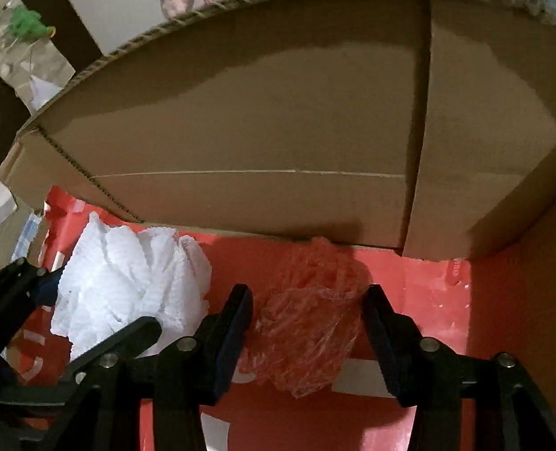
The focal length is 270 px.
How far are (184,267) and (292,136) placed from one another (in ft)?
0.283

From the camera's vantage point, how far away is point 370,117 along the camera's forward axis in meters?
0.075

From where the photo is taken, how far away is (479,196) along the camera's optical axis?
8.6 centimetres

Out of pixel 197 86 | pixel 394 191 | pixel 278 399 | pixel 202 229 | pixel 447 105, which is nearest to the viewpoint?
pixel 447 105

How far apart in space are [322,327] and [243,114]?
3.37 inches

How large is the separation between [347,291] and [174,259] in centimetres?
8.7

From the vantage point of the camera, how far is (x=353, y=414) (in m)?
0.118

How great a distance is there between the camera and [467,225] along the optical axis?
0.347 feet

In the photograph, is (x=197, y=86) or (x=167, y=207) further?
(x=167, y=207)

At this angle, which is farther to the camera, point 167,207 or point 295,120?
point 167,207

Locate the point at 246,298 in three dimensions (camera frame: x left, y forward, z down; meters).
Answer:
(0.013, 0.111, 0.030)

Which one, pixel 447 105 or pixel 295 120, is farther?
pixel 295 120

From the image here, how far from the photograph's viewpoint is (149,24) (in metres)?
0.891

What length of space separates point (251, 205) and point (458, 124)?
10.8 cm

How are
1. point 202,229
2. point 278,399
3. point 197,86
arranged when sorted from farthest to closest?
point 202,229
point 278,399
point 197,86

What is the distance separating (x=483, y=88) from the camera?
0.050 metres

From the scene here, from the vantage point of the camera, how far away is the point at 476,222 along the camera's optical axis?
0.102 m

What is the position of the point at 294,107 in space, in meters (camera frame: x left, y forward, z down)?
(-0.005, 0.080, -0.037)

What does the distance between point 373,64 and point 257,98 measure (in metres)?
0.038

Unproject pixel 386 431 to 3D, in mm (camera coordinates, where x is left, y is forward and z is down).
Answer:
(-54, 107, 111)

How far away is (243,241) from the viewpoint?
18.5 cm

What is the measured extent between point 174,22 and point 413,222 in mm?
123

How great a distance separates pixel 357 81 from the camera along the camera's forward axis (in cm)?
6.5
